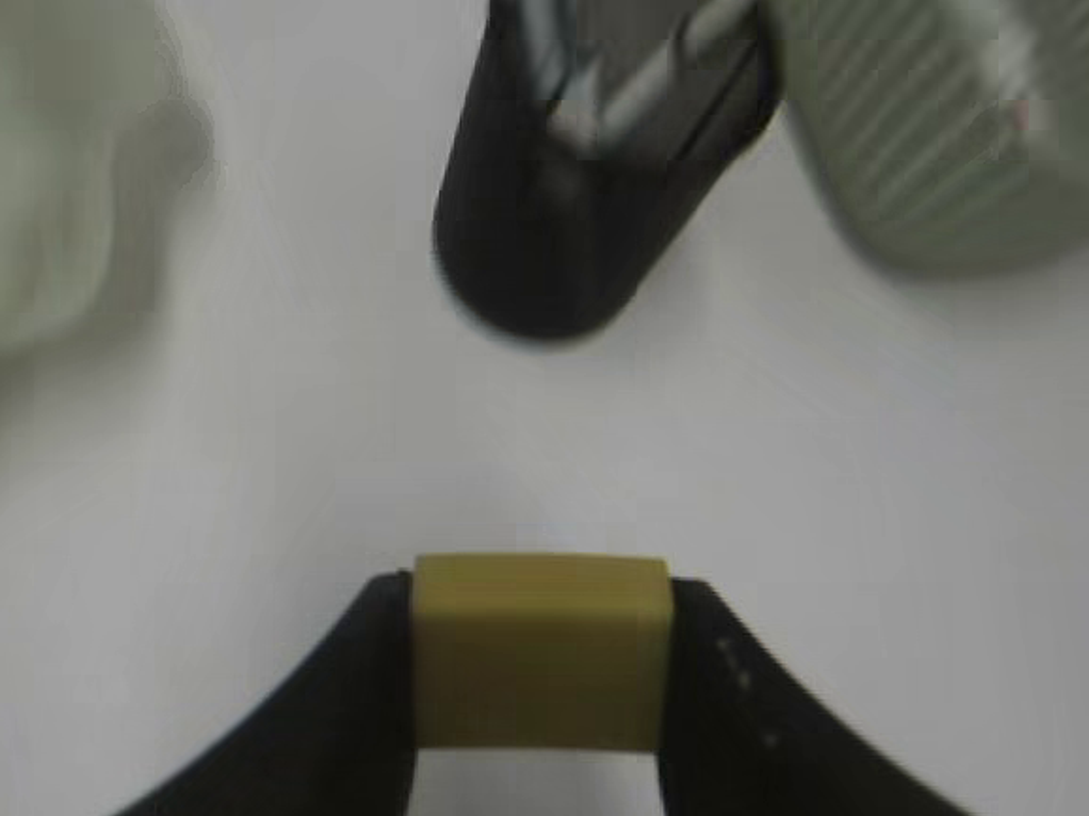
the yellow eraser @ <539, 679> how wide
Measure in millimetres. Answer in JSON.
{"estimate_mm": 29}

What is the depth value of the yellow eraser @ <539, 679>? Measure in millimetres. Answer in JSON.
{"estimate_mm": 107}

